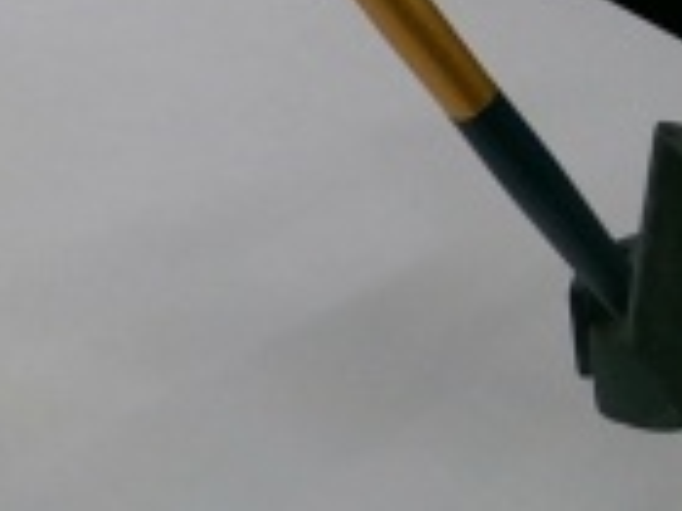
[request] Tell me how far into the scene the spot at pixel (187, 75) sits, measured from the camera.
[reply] 37.1 cm.
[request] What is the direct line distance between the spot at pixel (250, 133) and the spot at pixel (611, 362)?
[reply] 19.9 cm.
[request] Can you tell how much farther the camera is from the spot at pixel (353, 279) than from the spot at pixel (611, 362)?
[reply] 13.4 cm.
